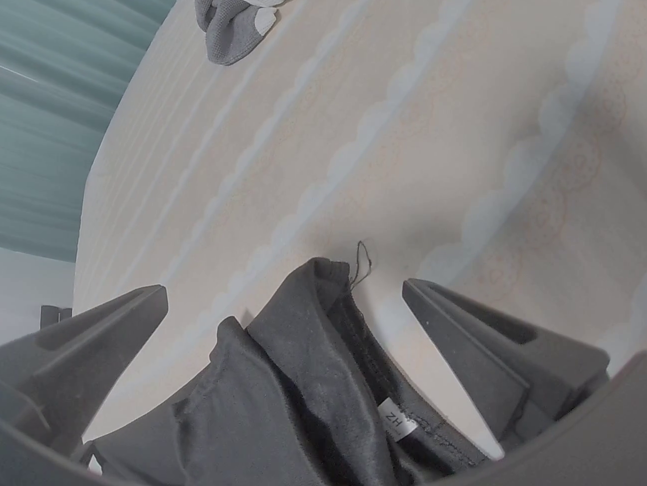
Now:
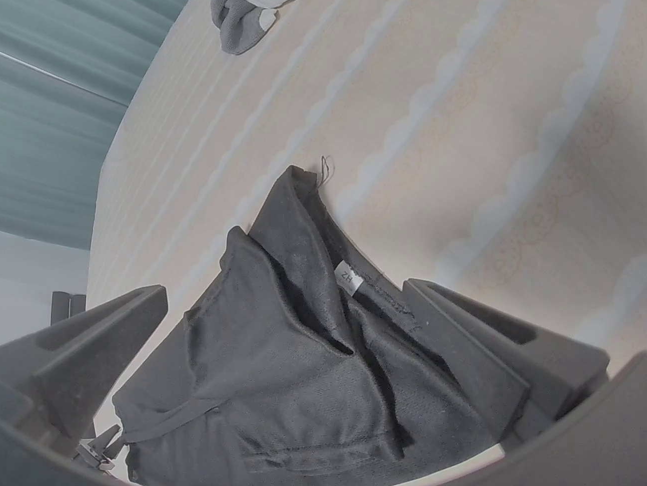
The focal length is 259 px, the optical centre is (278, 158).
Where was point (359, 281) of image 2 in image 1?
[411, 427]
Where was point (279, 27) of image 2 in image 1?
[281, 31]
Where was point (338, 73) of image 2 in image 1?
[376, 102]
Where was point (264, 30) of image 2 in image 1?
[261, 35]
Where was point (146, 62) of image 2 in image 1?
[132, 67]
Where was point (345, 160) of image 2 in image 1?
[395, 248]
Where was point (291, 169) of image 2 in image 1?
[313, 262]
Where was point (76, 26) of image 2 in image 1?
[59, 30]
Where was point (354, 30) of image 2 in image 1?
[396, 39]
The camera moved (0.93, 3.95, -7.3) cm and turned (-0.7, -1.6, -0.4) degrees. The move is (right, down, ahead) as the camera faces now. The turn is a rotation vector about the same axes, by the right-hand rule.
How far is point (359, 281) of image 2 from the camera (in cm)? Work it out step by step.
Same point in image 1: (411, 427)
Lens distortion: too large to triangulate
Depth by eye ≈ 14.5 cm
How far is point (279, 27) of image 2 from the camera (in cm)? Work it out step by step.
Same point in image 1: (281, 31)
Lens distortion: too large to triangulate
Depth by eye ≈ 31.0 cm
